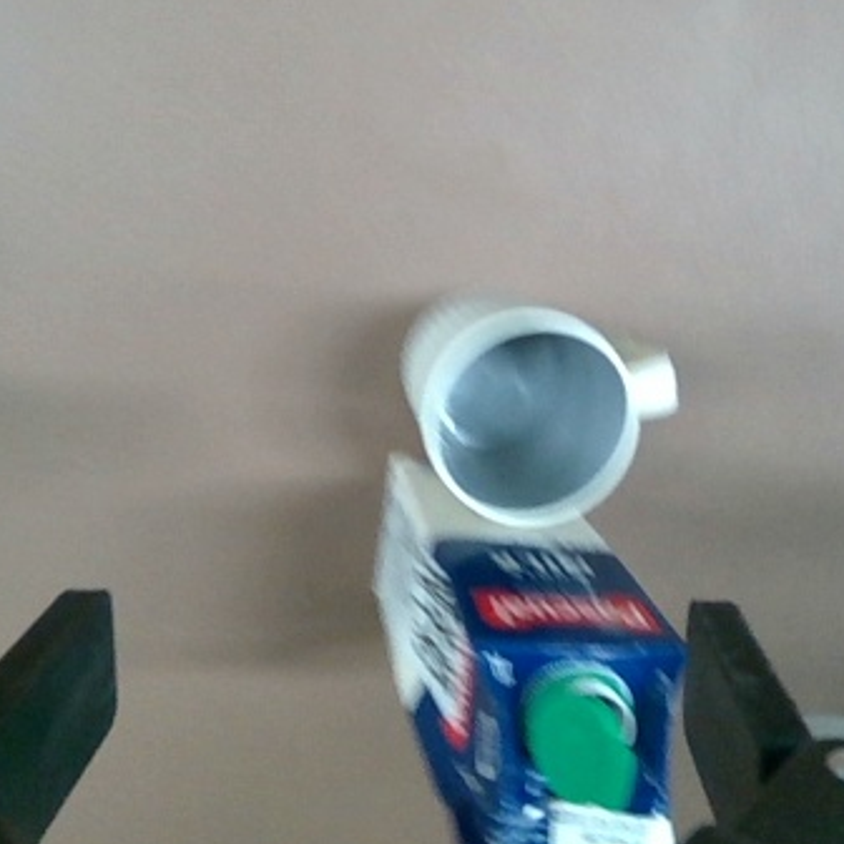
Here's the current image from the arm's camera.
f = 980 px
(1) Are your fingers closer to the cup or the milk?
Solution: The milk.
